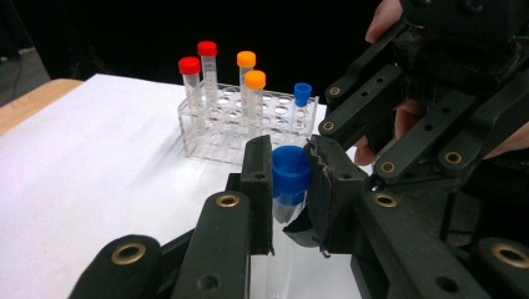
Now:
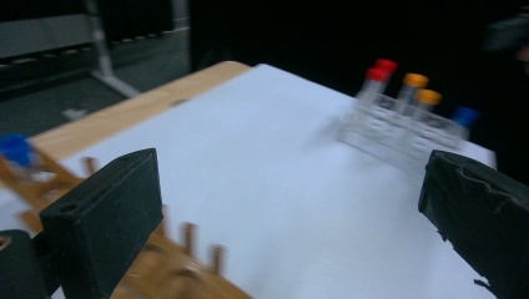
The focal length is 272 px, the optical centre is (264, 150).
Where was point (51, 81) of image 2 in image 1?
out of view
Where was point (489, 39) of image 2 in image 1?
out of view
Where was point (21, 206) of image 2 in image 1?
out of view
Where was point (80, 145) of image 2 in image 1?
out of view
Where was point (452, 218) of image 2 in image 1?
on the gripper
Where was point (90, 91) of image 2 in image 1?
out of view
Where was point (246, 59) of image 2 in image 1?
[122, 63]
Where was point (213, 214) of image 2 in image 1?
out of view
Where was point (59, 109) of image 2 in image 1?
out of view
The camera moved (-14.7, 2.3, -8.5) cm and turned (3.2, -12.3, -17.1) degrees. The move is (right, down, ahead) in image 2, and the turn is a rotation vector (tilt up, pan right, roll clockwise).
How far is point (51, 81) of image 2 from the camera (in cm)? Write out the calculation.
Same point in image 1: out of view, so can't triangulate
Depth by eye ≈ 159.1 cm
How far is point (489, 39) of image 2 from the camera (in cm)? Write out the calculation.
Same point in image 1: out of view, so can't triangulate
Depth by eye ≈ 27.6 cm
